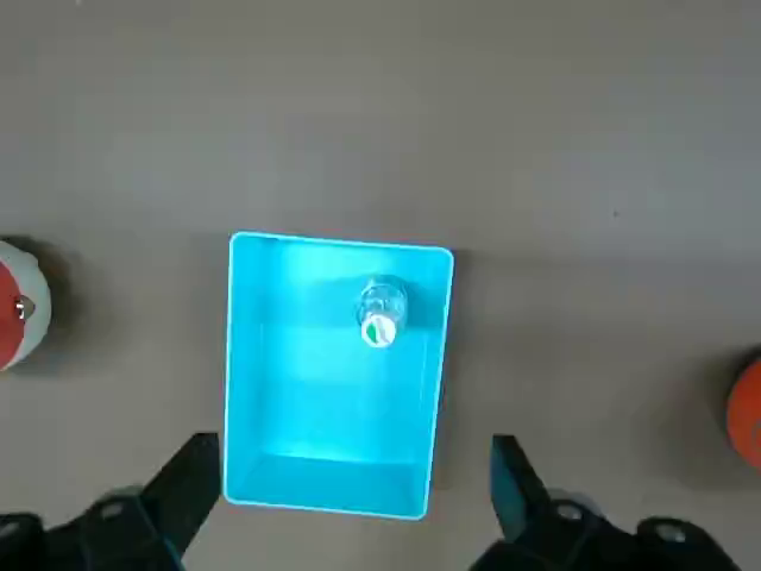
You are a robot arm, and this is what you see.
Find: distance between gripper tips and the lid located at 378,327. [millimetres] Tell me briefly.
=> That's about 271 millimetres.
